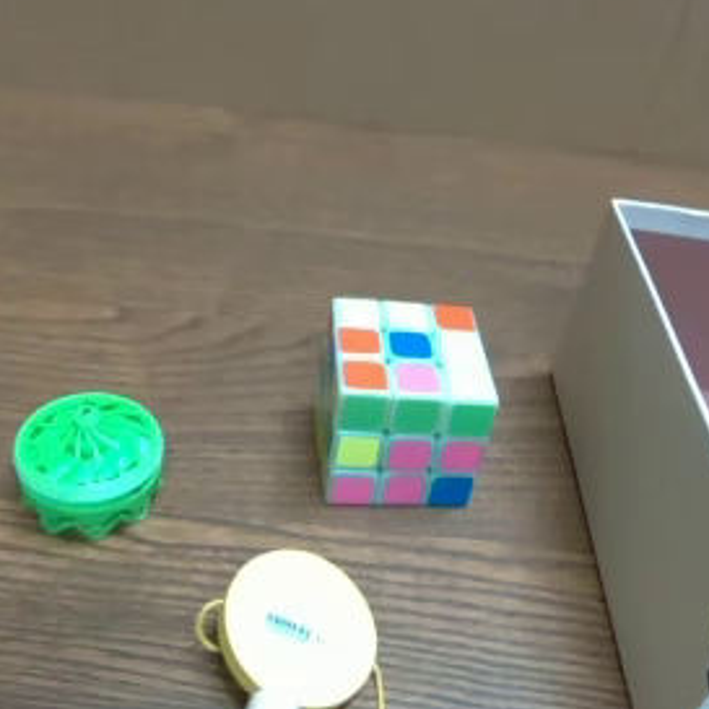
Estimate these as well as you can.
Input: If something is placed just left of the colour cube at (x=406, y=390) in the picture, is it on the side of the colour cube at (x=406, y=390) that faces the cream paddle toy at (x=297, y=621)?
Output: yes
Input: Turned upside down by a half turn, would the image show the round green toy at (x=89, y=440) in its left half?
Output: no
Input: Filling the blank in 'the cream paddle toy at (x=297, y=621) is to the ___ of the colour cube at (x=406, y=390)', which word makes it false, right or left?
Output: right
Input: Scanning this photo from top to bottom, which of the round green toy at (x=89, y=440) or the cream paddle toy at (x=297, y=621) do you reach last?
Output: the cream paddle toy
